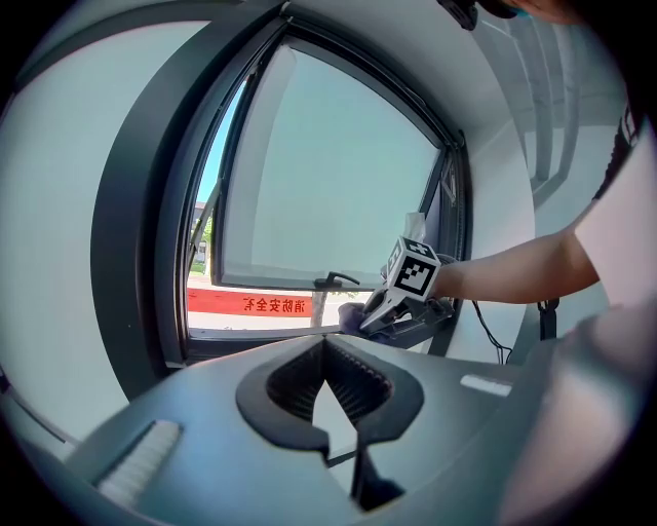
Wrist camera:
Looking through the camera, the spot at pixel (278, 190) is about 42.1 centimetres away.
From the camera's viewpoint, the farther of the spot at pixel (429, 240) and the spot at pixel (290, 352) is the spot at pixel (429, 240).
The z-distance from the camera to the spot at pixel (221, 203) is 34.7 centimetres.
The distance from the camera to the spot at pixel (319, 271) comes out to 59.3 centimetres.
